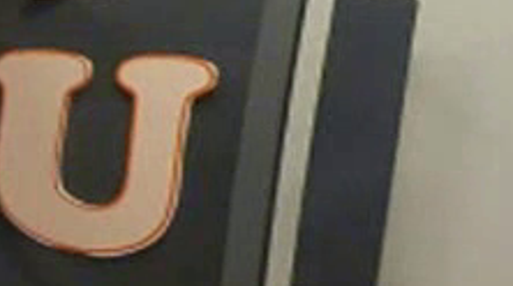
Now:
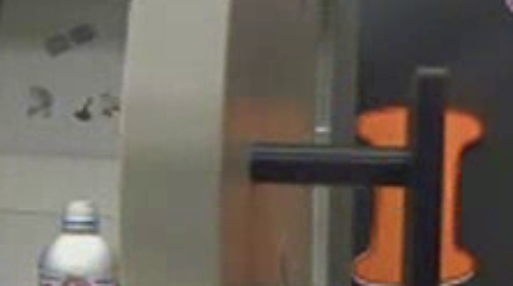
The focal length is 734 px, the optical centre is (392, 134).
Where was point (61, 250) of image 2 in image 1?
out of view
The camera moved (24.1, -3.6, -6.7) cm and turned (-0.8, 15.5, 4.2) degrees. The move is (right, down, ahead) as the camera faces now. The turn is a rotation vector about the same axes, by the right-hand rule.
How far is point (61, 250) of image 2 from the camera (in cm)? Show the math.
Match in image 1: out of view, so can't triangulate
Depth by eye ≈ 51.1 cm
